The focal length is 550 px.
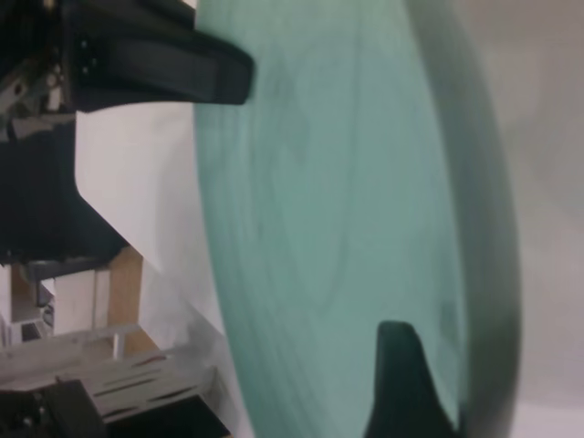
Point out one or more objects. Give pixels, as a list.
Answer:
- plate [338, 211]

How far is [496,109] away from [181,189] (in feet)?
1.077

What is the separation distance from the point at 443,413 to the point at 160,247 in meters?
0.510

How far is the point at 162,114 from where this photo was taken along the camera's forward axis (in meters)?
0.541

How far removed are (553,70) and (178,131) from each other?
1.156 feet

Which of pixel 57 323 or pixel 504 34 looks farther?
pixel 57 323

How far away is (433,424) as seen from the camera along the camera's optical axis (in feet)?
0.277

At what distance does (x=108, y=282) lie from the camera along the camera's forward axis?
2.190 meters

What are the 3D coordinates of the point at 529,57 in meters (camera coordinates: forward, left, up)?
(0.252, -0.109, 0.075)

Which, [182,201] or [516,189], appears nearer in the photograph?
[516,189]

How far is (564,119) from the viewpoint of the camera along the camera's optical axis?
24.2cm

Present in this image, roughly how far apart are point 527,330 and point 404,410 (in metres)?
0.201

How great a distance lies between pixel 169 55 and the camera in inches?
9.47

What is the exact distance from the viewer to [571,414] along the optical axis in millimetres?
252

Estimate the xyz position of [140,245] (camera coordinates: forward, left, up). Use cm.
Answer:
(61.2, 16.2, -2.3)

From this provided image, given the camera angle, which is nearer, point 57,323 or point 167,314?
point 167,314

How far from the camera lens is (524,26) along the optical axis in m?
0.252

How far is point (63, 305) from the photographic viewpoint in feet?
7.087
